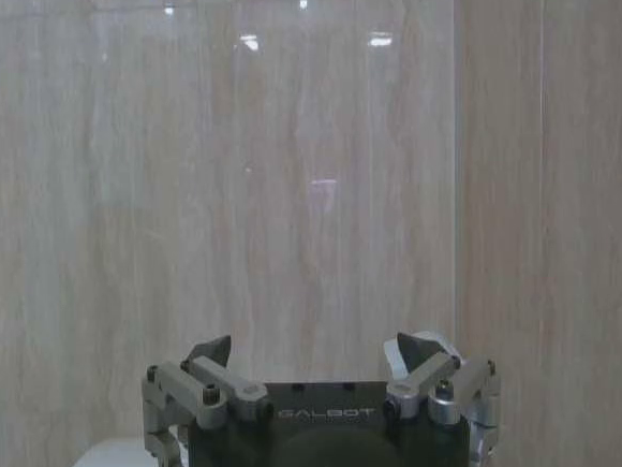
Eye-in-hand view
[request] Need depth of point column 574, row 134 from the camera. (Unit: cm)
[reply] 38 centimeters.
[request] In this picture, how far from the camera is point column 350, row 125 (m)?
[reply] Point column 350, row 125 sits about 0.66 meters away.
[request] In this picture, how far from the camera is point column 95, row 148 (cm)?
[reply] Its depth is about 66 centimeters.
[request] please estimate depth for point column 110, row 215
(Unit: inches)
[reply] It's about 26 inches away.
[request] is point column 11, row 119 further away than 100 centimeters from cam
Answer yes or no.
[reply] No
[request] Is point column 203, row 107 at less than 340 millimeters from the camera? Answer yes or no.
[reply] No
